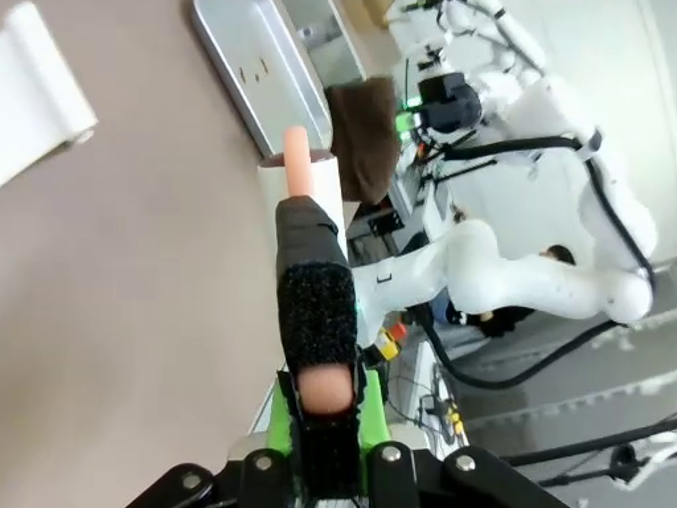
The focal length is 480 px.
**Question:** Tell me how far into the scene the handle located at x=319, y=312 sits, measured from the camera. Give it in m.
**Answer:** 0.107 m

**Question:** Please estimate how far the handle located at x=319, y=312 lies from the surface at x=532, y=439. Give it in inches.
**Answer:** 144.3 in

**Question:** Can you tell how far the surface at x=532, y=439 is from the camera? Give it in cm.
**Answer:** 318.4 cm

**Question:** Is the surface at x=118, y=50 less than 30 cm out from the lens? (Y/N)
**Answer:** N

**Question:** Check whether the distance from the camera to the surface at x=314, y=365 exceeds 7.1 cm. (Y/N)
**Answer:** Y

